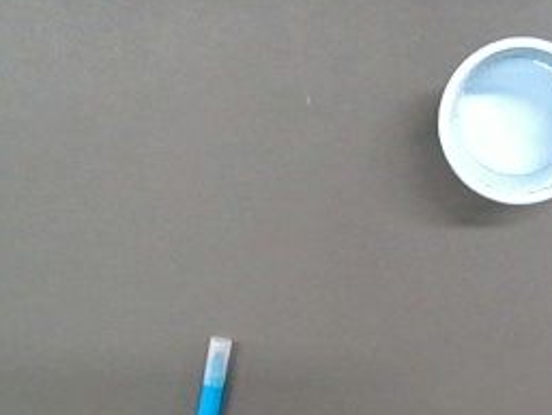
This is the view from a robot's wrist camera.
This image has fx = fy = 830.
the pale blue cup at (x=520, y=121) z-depth (mm)	543
point (x=407, y=375) range from camera (mm)	588
dist the pale blue cup at (x=520, y=121) to point (x=497, y=63) (mm)	50
real distance point (x=89, y=310) to point (x=16, y=362) (mm)	77
point (x=117, y=302) or point (x=497, y=63) in front	point (x=497, y=63)
point (x=177, y=192) depth value (mm)	621
